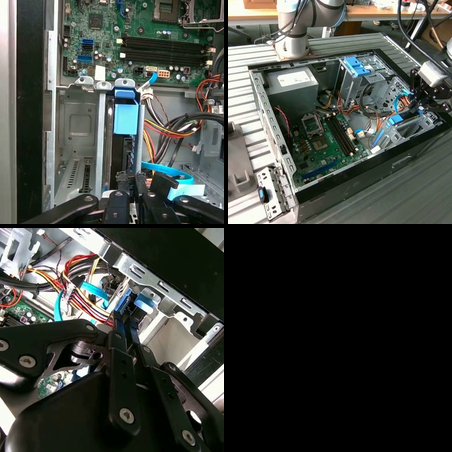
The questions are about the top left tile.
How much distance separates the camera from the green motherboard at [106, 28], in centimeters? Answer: 28.7
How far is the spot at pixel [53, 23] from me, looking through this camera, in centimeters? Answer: 13.9
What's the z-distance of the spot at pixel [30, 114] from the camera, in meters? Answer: 0.137
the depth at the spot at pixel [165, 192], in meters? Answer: 0.122
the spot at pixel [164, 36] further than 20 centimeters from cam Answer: Yes.
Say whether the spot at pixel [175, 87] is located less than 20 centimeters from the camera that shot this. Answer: No.
